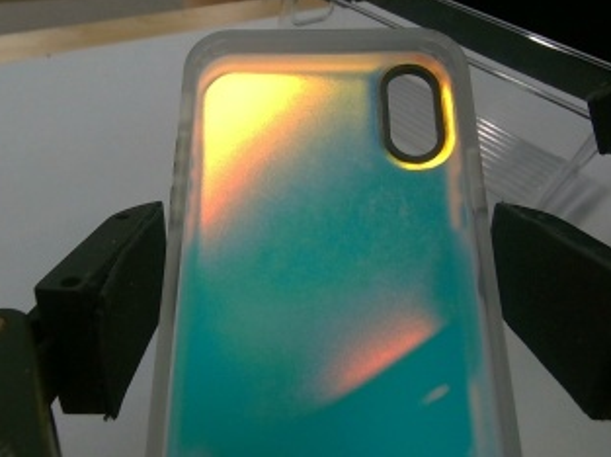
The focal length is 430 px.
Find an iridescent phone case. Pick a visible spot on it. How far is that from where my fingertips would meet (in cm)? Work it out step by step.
Where the fingertips would meet: at (320, 230), depth ≈ 11.2 cm
Iridescent phone case: at (330, 350), depth ≈ 8.1 cm
Ahead = object depth − fingertip depth = 8.1 − 11.2 = -3.1 cm
Right of the fingertips ≈ -0.1 cm
Down from the fingertips ≈ 2.2 cm
Total distance = √(ahead² + right² + down²) = √((-3.1)² + (-0.1)² + 2.2²) = 3.8 cm
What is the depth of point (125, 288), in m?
0.073
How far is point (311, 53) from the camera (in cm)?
10.0
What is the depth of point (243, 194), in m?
0.091
